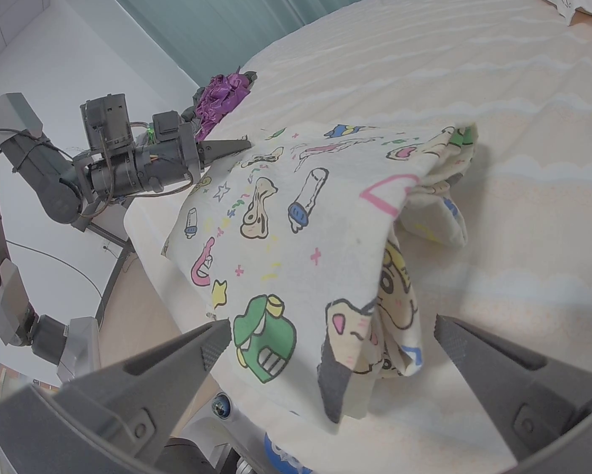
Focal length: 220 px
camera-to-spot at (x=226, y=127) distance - 52.9 centimeters
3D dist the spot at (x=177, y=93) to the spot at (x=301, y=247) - 291.5 centimeters
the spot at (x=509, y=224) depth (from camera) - 8.9 centimeters
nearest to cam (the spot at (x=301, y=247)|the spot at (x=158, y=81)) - the spot at (x=301, y=247)
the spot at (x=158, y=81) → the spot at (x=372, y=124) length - 283.6 centimeters
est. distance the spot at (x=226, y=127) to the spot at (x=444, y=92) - 52.2 centimeters
